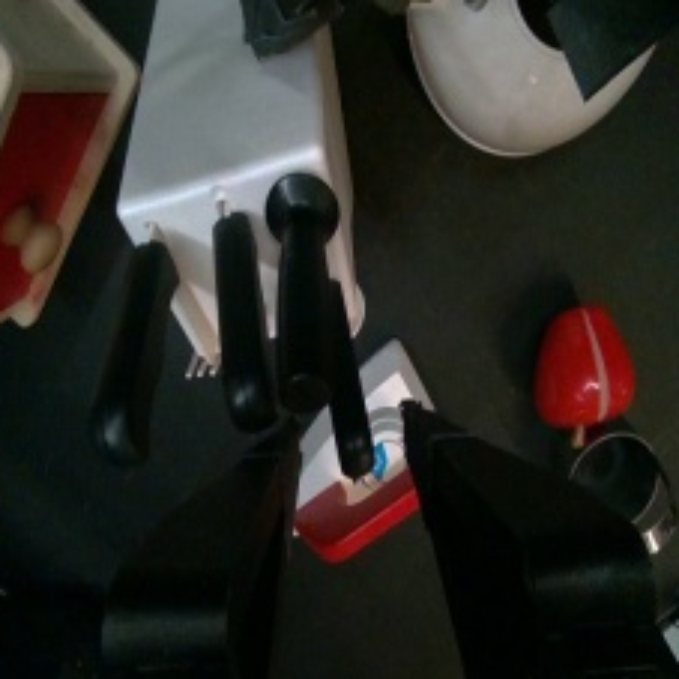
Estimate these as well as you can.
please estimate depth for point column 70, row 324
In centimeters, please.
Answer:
About 30.6 centimetres.
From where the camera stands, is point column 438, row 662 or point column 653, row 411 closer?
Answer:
Point column 653, row 411 is nearer.
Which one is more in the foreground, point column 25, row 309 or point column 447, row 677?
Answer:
Point column 25, row 309, by the look of it.
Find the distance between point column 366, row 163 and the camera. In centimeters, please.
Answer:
Approximately 27.2 centimetres.
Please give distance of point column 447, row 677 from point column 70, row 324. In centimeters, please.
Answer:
Estimated: 35.5 centimetres.
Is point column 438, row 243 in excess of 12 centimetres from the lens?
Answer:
Yes.
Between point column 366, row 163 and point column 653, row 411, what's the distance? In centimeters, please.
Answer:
It's about 22.6 centimetres.
